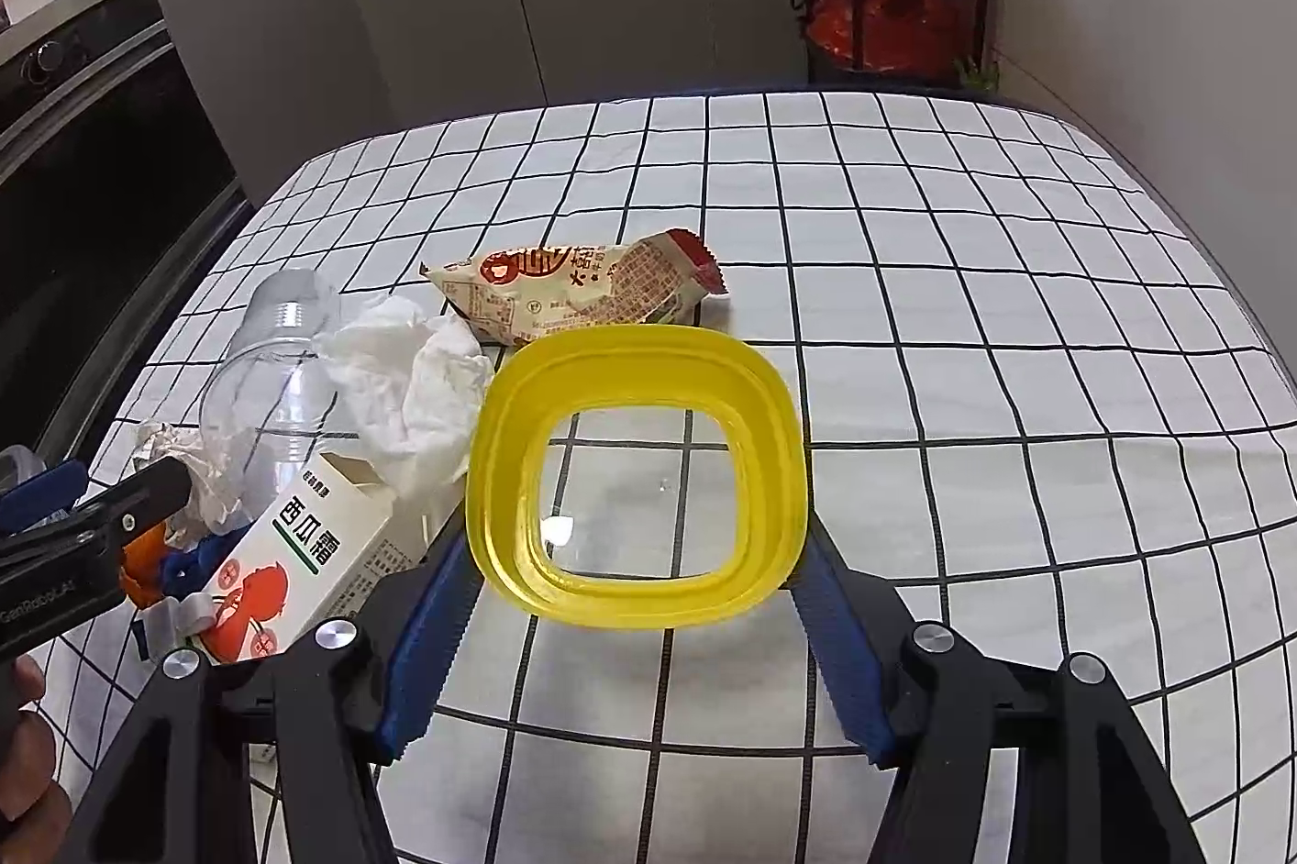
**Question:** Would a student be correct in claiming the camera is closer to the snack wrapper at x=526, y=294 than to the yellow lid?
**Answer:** no

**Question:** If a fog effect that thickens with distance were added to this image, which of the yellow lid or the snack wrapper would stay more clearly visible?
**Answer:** the yellow lid

